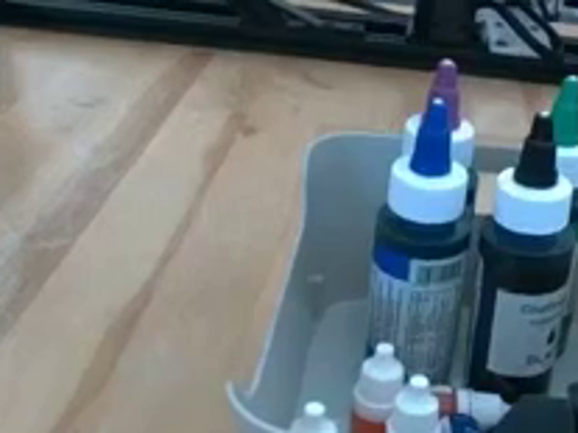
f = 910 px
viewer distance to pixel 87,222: 0.485 meters
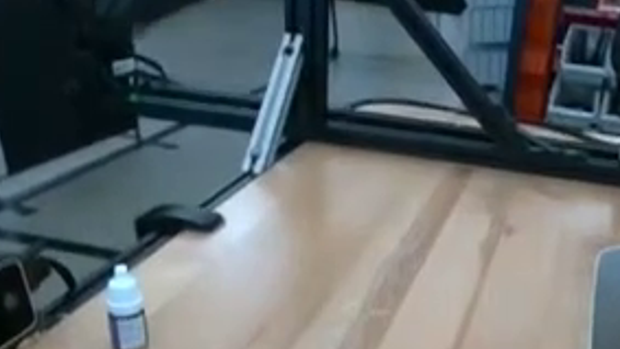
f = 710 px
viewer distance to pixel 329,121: 0.791 meters
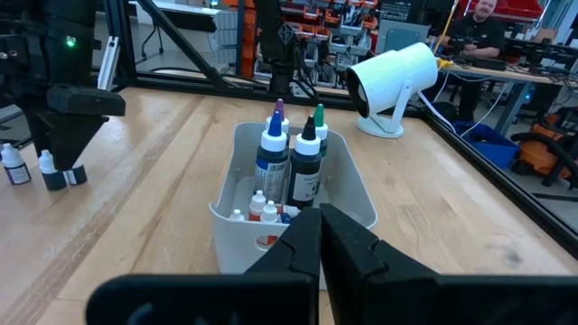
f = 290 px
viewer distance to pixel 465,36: 2.543 meters
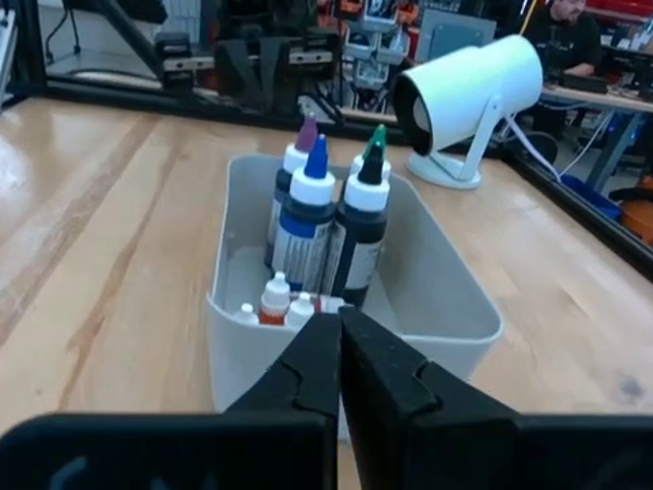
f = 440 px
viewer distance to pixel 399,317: 0.324 meters
